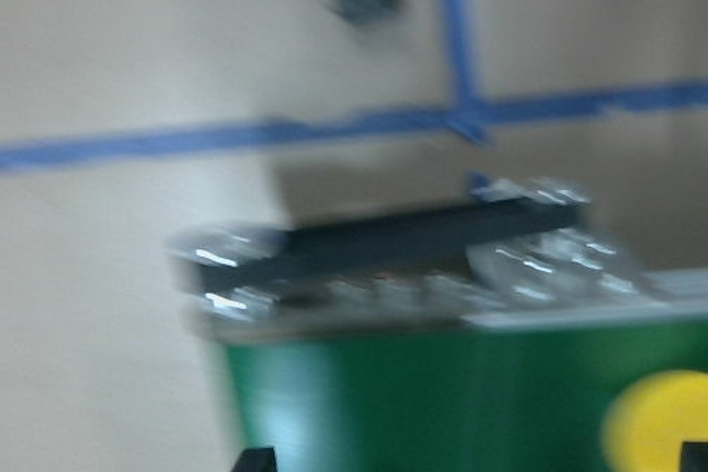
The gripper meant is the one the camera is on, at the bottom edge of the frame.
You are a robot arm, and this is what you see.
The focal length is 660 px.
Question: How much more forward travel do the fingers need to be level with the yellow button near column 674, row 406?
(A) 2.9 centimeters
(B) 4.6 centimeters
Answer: A

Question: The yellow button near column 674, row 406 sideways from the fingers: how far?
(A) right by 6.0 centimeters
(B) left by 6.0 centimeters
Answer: A

